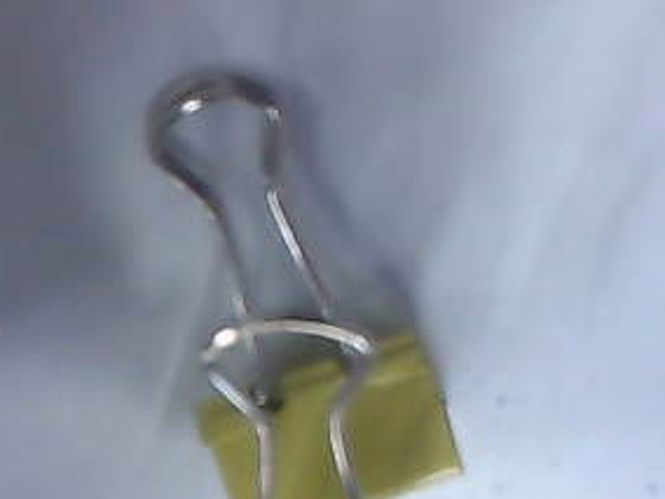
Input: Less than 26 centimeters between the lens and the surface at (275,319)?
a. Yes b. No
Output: a. Yes
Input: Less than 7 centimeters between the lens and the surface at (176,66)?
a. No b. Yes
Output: a. No
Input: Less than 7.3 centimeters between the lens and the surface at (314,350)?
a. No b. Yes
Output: a. No
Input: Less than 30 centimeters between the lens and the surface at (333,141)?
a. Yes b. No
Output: a. Yes
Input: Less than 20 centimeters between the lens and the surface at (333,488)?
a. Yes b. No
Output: a. Yes
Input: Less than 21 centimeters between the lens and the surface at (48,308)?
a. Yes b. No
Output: a. Yes
